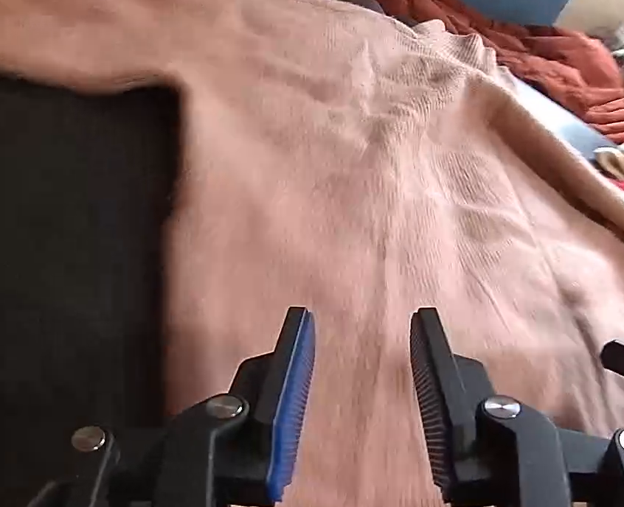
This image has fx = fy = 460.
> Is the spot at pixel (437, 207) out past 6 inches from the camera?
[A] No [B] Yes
B
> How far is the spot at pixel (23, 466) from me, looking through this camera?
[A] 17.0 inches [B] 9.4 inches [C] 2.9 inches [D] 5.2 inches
D
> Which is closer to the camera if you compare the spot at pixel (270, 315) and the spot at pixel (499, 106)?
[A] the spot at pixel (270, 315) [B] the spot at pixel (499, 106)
A
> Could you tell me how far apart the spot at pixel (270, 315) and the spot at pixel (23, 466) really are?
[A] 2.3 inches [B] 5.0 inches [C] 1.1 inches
B
